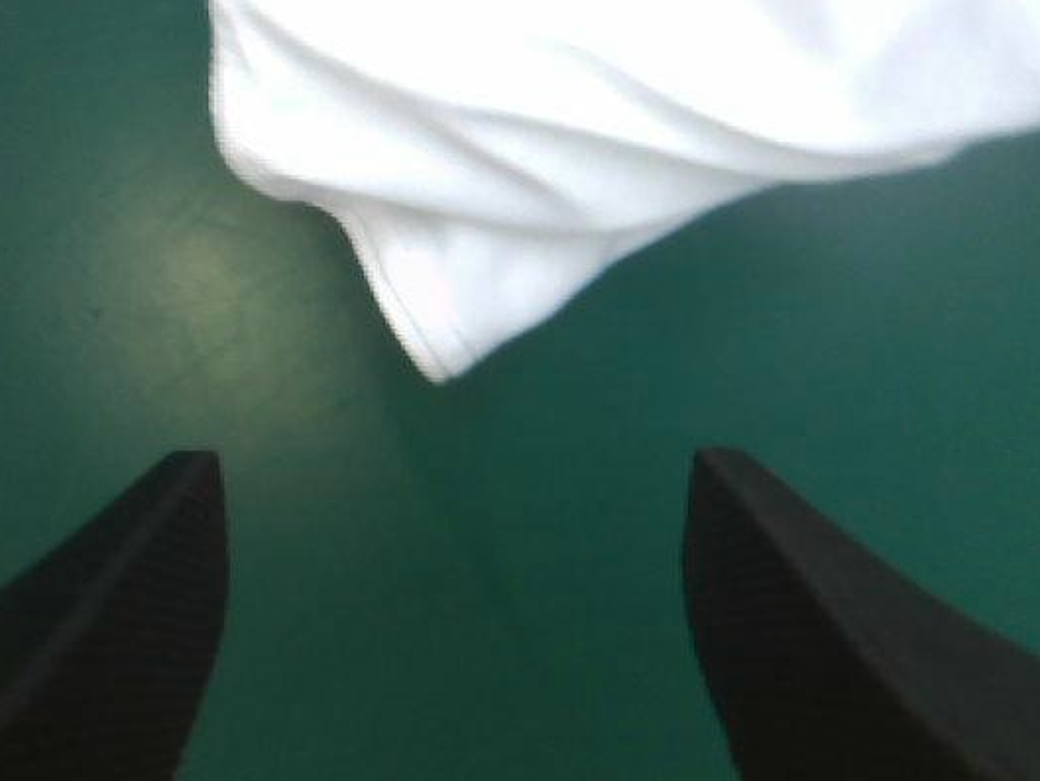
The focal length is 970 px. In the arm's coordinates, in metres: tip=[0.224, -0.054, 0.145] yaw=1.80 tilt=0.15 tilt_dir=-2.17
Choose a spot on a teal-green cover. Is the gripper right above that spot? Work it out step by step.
Teal-green cover: at (10, 233)
Going straight down, the gripper lands at: (494, 338)
Offset right in the image ≈ -0.093 m
Offset up in the image ≈ 0.021 m
Image right, in the arm's axes = (cos(yaw), sin(yaw)) = (cos(1.80), sin(1.80)) = (-0.227, 0.974)
Image up, in the arm's axes = (-sin(yaw), cos(yaw)) = (-0.974, -0.227)
Move = offset right × image right + offset up × image up = -0.093 × (-0.227, 0.974) + 0.021 × (-0.974, -0.227) = (0.001, -0.095) m
Target = tip + move = (0.224, -0.054) + (0.001, -0.095) = (0.225, -0.149) m
Length of the move = √(0.001² + (-0.095)²) = 0.095 m
Lined up (within 0.02 m)? 0.095 ≥ 0.02, so no
